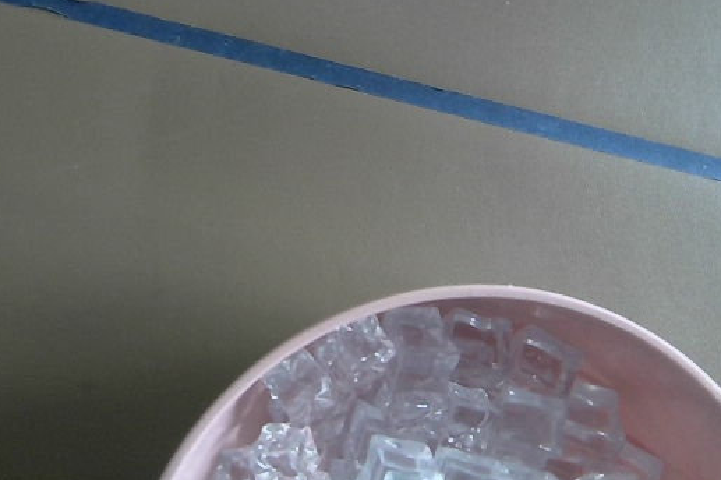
What would you say the width of the ice seen at column 545, row 362 is?
A: 6 mm
B: 12 mm
C: 25 mm
D: 3 mm

C

Range to the ice seen at column 545, row 362?
A: 108 mm
B: 237 mm
C: 519 mm

B

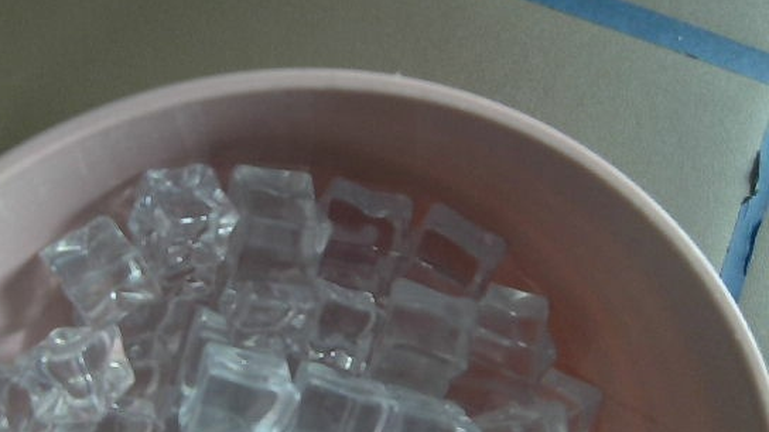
Range to the ice seen at column 101, row 270?
A: 157 mm
B: 539 mm
C: 291 mm

A

